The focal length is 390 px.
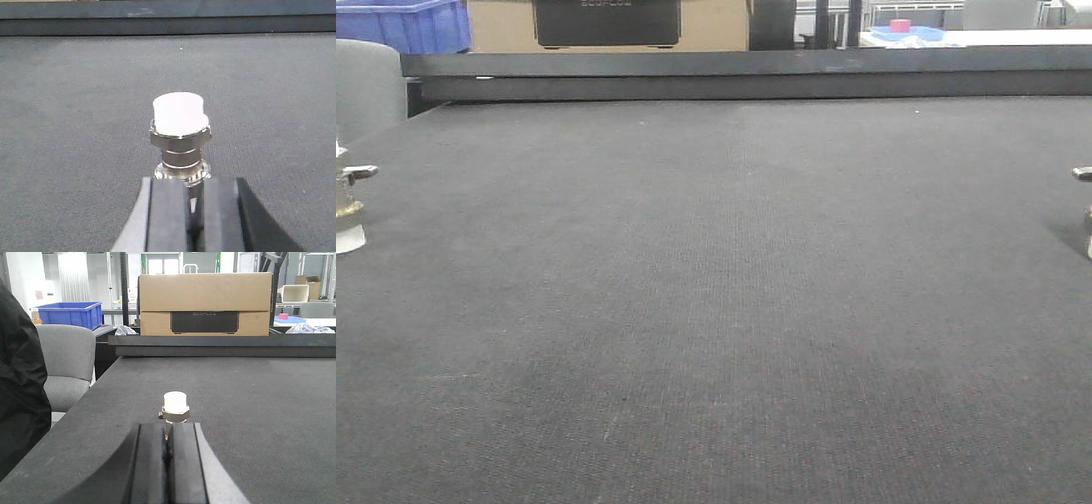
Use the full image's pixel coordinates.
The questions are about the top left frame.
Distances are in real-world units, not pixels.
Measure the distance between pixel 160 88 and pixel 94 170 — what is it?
226 millimetres

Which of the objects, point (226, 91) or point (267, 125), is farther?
point (226, 91)

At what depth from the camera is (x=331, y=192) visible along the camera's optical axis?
1.133 ft

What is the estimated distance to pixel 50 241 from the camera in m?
0.311

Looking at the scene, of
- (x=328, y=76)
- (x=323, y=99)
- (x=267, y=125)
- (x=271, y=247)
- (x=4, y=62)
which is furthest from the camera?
(x=4, y=62)

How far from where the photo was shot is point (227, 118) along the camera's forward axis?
0.483m

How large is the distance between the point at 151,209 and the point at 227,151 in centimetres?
32.4

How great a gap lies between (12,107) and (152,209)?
19.53 inches

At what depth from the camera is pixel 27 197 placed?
1.187 ft

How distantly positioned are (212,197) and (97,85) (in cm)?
53.0

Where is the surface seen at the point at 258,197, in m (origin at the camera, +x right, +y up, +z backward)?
(0.079, -0.062, -0.345)

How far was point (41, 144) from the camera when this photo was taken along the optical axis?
0.447 metres

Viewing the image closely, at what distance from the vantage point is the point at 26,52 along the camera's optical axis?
784mm

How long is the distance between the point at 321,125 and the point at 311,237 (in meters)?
0.192

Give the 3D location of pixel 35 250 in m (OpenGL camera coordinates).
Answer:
(-0.096, -0.090, -0.304)

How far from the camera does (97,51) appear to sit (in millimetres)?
777

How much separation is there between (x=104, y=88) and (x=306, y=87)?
300mm

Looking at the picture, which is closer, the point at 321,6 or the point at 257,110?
the point at 257,110

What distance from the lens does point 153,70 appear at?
0.659 m

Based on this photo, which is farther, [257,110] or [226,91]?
[226,91]

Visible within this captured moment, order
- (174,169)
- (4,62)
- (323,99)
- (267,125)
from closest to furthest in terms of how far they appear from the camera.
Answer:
(174,169) → (267,125) → (323,99) → (4,62)

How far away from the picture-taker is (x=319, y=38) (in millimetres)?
795

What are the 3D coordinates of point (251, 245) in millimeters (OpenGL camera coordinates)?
(17, -24, -82)
